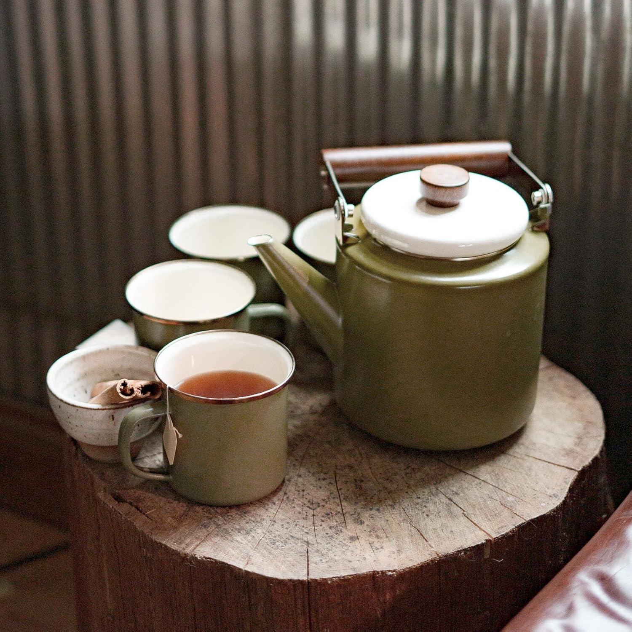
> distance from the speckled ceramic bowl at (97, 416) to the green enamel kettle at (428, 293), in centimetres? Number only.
23
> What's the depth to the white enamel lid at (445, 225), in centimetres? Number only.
81
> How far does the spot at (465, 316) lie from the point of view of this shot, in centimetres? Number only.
81
